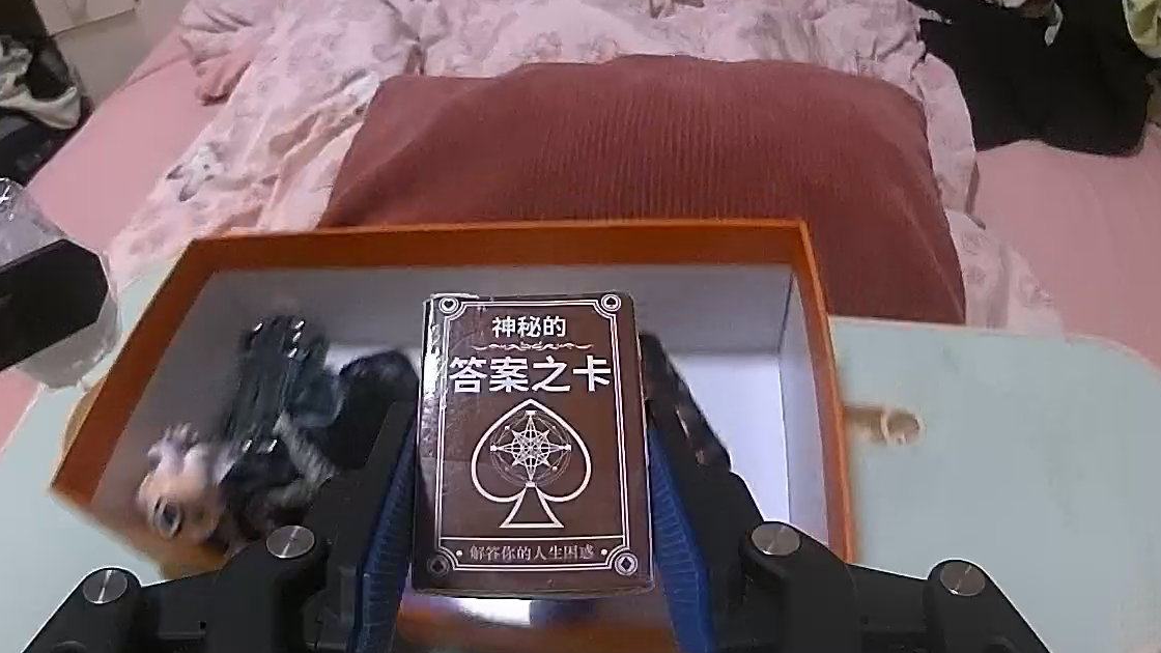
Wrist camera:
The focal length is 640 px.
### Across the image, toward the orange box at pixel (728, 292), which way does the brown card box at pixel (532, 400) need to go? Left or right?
right

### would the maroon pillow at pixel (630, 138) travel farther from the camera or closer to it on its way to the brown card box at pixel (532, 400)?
closer

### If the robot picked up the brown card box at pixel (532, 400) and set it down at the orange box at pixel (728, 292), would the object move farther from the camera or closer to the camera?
farther

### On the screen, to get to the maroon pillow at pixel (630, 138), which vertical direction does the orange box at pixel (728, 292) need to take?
up

